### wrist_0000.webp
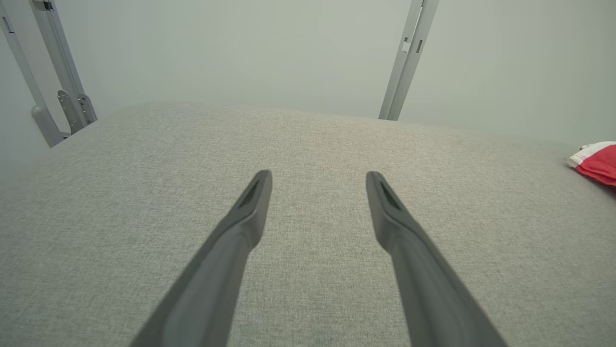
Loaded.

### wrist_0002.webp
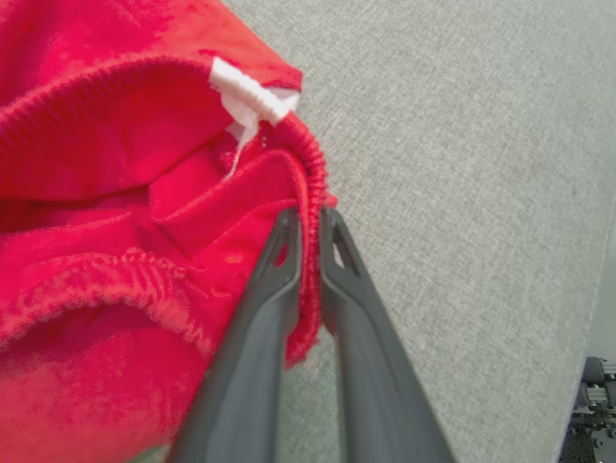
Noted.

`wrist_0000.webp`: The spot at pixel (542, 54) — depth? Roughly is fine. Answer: 685 mm
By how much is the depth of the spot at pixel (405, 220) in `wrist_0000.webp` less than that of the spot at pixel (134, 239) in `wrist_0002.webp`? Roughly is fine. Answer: 34 mm
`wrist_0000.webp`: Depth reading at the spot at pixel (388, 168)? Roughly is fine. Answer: 310 mm
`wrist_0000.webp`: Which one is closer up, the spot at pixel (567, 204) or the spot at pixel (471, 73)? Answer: the spot at pixel (567, 204)
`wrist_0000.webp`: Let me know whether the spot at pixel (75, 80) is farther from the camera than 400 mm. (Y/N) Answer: Y
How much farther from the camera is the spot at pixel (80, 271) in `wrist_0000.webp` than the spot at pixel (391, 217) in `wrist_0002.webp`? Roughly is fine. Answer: 24 mm
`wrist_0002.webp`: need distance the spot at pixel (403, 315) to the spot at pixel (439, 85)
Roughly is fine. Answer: 109 mm
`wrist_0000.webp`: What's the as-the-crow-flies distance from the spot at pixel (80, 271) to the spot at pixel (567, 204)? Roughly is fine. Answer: 534 mm
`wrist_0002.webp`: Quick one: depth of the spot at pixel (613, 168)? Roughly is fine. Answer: 193 mm
